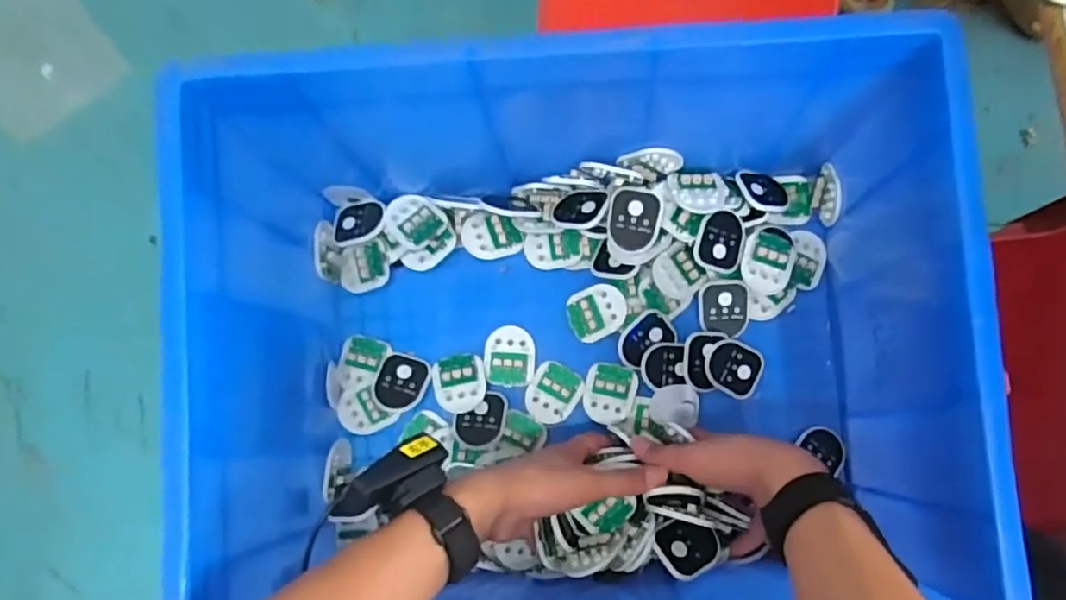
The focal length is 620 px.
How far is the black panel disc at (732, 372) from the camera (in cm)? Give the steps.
Edge pixels: (708, 355), (758, 380)
Actual size ≈ 5.3 cm
Size in the image = √((758 - 708)² + (380 - 355)²) = 56 px
Distance from the camera = focal length · actual size / size in the image = 620 · 5.3 / 56 = 58.7 cm
